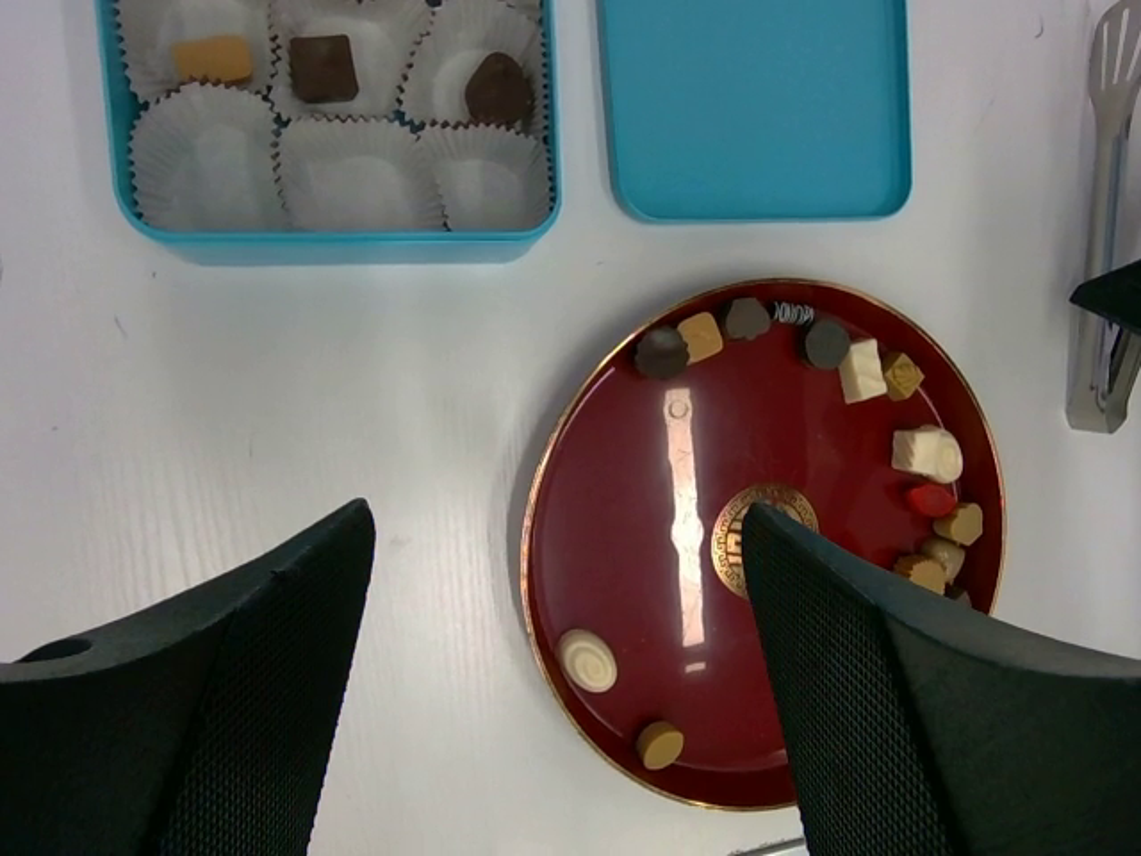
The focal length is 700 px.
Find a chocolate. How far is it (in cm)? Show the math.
Position in the image: (323, 70)
Edge pixels: (320, 36), (326, 102)
Span in pixels = √((326 − 320)² + (102 − 36)²) = 66 px
Physical span ≈ 3.0 cm
Depth = focal length × physical span ÷ span in pixels = 700 × 3.0 ÷ 66 = 31.8 cm
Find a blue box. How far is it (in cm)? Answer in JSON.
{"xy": [207, 248], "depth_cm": 29.7}
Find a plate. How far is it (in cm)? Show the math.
Position in the image: (651, 473)
Edge pixels: (565, 713), (939, 345)
Span in pixels = √((939 − 565)² + (713 − 345)²) = 525 px
Physical span ≈ 29.6 cm
Depth = focal length × physical span ÷ span in pixels = 700 × 29.6 ÷ 525 = 39.5 cm
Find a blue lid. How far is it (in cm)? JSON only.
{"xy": [755, 107], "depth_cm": 39.7}
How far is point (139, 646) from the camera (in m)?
0.076
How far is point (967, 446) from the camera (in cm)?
42.9
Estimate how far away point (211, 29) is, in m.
0.319
